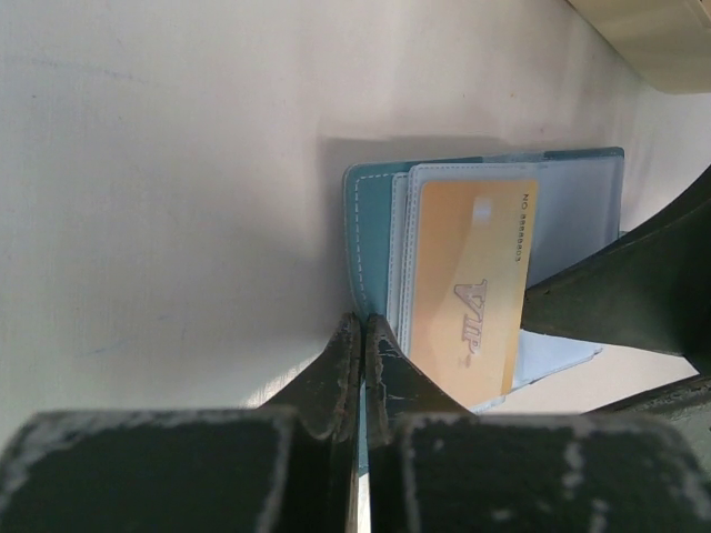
**Question:** I need to know which is nearer the camera, the spot at pixel [567, 185] or the spot at pixel [8, 89].
**Answer:** The spot at pixel [8, 89]

**Question:** Give me the range from the camera to the spot at pixel [533, 64].
**Answer:** 18.1cm

**Question:** Say the depth of the spot at pixel [526, 229].
**Answer:** 17.3cm

**Question:** what depth is the spot at pixel [187, 362] at
**Answer:** 12.5cm

**Question:** Find the distance between the spot at pixel [3, 438] and the camera.
**Answer:** 10.5cm

